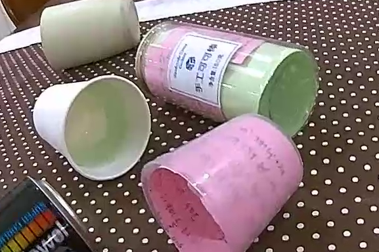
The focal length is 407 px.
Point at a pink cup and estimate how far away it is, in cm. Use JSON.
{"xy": [224, 181], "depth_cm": 19.3}
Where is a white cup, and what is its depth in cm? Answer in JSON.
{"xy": [92, 126], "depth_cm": 28.5}
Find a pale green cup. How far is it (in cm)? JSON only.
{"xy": [88, 31], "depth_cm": 41.9}
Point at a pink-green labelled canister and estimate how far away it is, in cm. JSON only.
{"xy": [224, 76], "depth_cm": 26.4}
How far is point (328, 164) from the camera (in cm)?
26.3
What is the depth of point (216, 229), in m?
0.23
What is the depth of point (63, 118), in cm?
25.0
